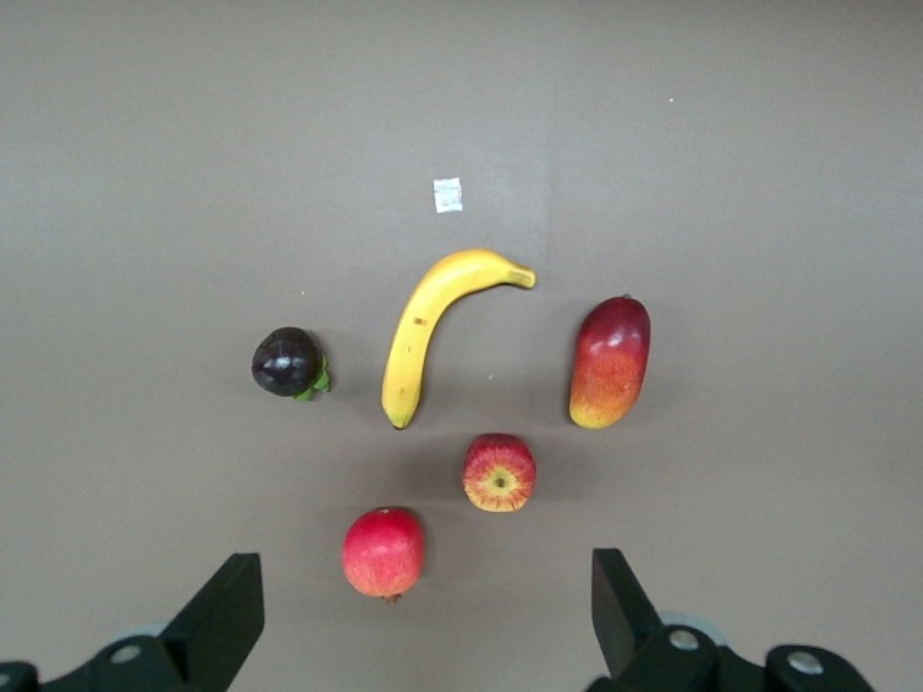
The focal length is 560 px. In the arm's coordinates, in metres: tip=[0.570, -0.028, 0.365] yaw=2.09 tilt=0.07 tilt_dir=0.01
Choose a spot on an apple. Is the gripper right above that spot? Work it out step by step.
Apple: pixel (498, 472)
Going straight down, the gripper lands at: (469, 357)
Gap right in the picture ≈ 0.024 m
Gap up in the picture ≈ -0.091 m
Picture right, in the arm's axes = (cos(yaw), sin(yaw)) = (cos(2.09), sin(2.09)) = (-0.496, 0.868)
Picture up, in the arm's axes = (-sin(yaw), cos(yaw)) = (-0.868, -0.496)
Move = gap right * picture right + gap up * picture up = 0.024 * (-0.496, 0.868) + (-0.091) * (-0.868, -0.496) = (0.067, 0.066) m
Goal = tip + move = (0.570, -0.028) + (0.067, 0.066) = (0.637, 0.038) m
Distance to move = sqrt(0.067^2 + 0.066^2) = 0.094 m
Lined up (within 0.02 m)? 0.094 >= 0.02, so no
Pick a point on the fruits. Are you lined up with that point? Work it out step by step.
Fruits: pixel (385, 554)
Going straight down, the gripper lands at: (469, 357)
Gap right in the picture ≈ -0.076 m
Gap up in the picture ≈ -0.166 m
Picture right, in the arm's axes = (cos(yaw), sin(yaw)) = (cos(2.09), sin(2.09)) = (-0.496, 0.868)
Picture up, in the arm's axes = (-sin(yaw), cos(yaw)) = (-0.868, -0.496)
Move = gap right * picture right + gap up * picture up = -0.076 * (-0.496, 0.868) + (-0.166) * (-0.868, -0.496) = (0.182, 0.016) m
Goal = tip + move = (0.570, -0.028) + (0.182, 0.016) = (0.752, -0.012) m
Distance to move = sqrt(0.182^2 + 0.016^2) = 0.183 m
Lined up (within 0.02 m)? 0.183 >= 0.02, so no
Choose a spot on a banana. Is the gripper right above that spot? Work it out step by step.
Banana: pixel (433, 323)
Going straight down, the gripper lands at: (469, 357)
Gap right in the picture ≈ -0.031 m
Gap up in the picture ≈ 0.036 m
Picture right, in the arm's axes = (cos(yaw), sin(yaw)) = (cos(2.09), sin(2.09)) = (-0.496, 0.868)
Picture up, in the arm's axes = (-sin(yaw), cos(yaw)) = (-0.868, -0.496)
Move = gap right * picture right + gap up * picture up = -0.031 * (-0.496, 0.868) + 0.036 * (-0.868, -0.496) = (-0.016, -0.045) m
Goal = tip + move = (0.570, -0.028) + (-0.016, -0.045) = (0.554, -0.073) m
Distance to move = sqrt((-0.016)^2 + (-0.045)^2) = 0.048 m
Lined up (within 0.02 m)? 0.048 >= 0.02, so no
